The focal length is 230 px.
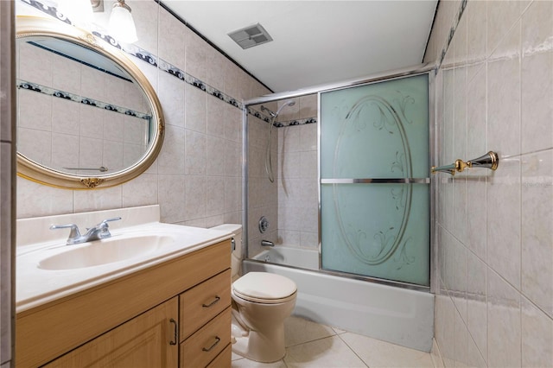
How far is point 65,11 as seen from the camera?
0.97m

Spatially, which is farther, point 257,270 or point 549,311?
point 257,270

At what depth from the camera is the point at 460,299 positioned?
928 mm

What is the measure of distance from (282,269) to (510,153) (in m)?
1.64

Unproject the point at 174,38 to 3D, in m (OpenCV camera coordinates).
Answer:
(-0.67, -0.96, 1.51)

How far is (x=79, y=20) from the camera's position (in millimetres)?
1037

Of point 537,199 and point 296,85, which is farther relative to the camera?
point 296,85

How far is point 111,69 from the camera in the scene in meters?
1.17

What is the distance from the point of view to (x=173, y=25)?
150cm

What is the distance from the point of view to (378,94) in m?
1.61

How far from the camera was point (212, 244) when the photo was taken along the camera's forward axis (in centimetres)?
97

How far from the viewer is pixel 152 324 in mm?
736

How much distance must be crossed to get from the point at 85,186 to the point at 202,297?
2.41 feet

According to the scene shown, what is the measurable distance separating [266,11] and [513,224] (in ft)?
5.48

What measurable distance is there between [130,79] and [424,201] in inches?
74.7

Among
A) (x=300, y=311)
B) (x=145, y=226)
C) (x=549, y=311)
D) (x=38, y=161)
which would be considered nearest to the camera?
(x=549, y=311)

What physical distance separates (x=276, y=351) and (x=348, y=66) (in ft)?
7.73

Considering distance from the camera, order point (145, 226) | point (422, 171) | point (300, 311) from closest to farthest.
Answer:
point (145, 226)
point (422, 171)
point (300, 311)

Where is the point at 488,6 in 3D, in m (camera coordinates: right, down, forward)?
(0.61, -0.51, 0.67)

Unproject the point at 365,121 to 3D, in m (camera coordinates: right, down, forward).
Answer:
(0.64, -0.45, 1.65)

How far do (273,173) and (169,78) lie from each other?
1.56m

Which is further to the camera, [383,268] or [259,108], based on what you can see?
[259,108]

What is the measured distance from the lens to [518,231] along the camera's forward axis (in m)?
0.51
